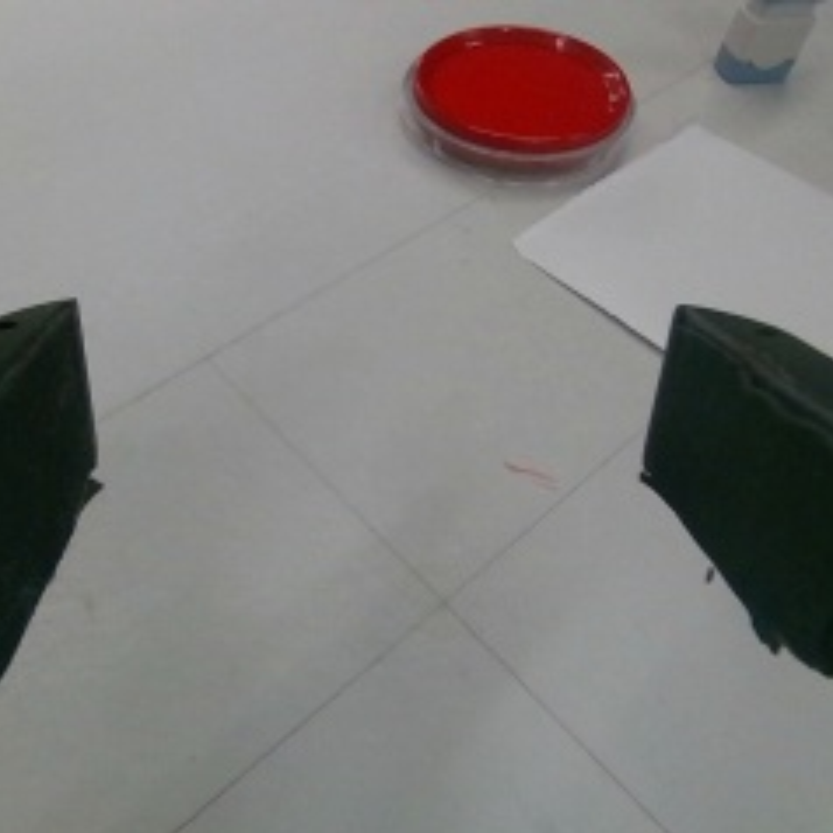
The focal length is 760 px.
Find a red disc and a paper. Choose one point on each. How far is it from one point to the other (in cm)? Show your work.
Red disc: at (519, 89), depth ≈ 26.3 cm
Paper: at (701, 229), depth ≈ 23.8 cm
Offset across the image ≈ 7.5 cm
Depth offset = 26.3 − 23.8 = 2.5 cm
Straight-line distance = √(offset across the image² + depth offset²) = √(7.5² + 2.5²) = 7.9 cm
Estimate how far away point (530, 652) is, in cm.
15.7
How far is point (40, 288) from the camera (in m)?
0.219
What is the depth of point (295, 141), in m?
0.264
